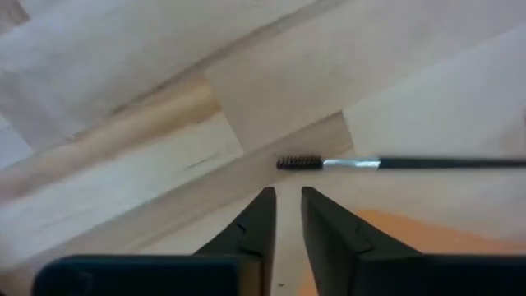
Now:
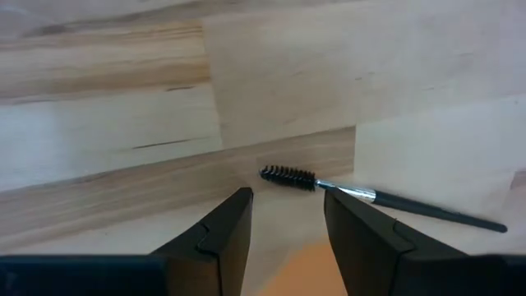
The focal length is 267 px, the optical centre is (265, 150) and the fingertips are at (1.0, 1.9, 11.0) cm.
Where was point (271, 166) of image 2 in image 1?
[282, 159]
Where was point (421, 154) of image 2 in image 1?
[411, 118]
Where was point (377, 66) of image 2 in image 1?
[344, 59]
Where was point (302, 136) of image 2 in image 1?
[302, 129]
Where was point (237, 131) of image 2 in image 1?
[252, 137]
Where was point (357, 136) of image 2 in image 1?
[346, 119]
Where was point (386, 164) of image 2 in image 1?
[382, 134]
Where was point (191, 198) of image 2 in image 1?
[234, 195]
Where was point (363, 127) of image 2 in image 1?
[349, 110]
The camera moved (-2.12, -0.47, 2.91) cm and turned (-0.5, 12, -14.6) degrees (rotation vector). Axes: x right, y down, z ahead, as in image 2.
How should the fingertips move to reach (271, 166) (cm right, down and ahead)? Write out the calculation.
Same point in image 1: (282, 159)
Lens distortion: small
Corrected for the turn = (282, 159) rotated by (0.5, -12, 14.6) degrees = (224, 154)
Shift in x = 224 - 271 = -47 px
Pixels from centre = 224 - 265 = -41 px
Depth = (focal length * move right - pixels from centre * move ahead) / shift = (267 * (-2.12) - (-41) * 2.91) / (-47) = (-566.04 - (-119.31)) / (-47) = -446.73 / (-47) = 9.5 cm
Right of the camera = (x - centre x) * depth / focal length = (271 - 265) * 9.5 / 267 = 0.2 cm
Down from the camera = (y - centre y) * depth / focal length = (166 - 150) * 9.5 / 267 = 0.6 cm
Offset = (right, down, depth) - fingertips = (0.2, 0.6, 9.5) - (1.0, 1.9, 11.0) = (-0.8, -1.3, -1.5) cm
Between the fingers? maybe
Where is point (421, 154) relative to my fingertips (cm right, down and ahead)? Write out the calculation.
Same point in image 1: (411, 118)
Lens distortion: small
Corrected for the turn = (411, 118) rotated by (0.5, -12, 14.6) degrees = (349, 146)
Shift in x = 349 - 421 = -72 px
Pixels from centre = 349 - 265 = 84 px
Depth = (focal length * move right - pixels from centre * move ahead) / shift = (267 * (-2.12) - 84 * 2.91) / (-72) = (-566.04 - 244.44) / (-72) = -810.48 / (-72) = 11.3 cm
Right of the camera = (x - centre x) * depth / focal length = (421 - 265) * 11.3 / 267 = 6.6 cm
Down from the camera = (y - centre y) * depth / focal length = (154 - 150) * 11.3 / 267 = 0.2 cm
Offset = (right, down, depth) - fingertips = (6.6, 0.2, 11.3) - (1.0, 1.9, 11.0) = (5.6, -1.7, 0.3) cm
Between the fingers? no
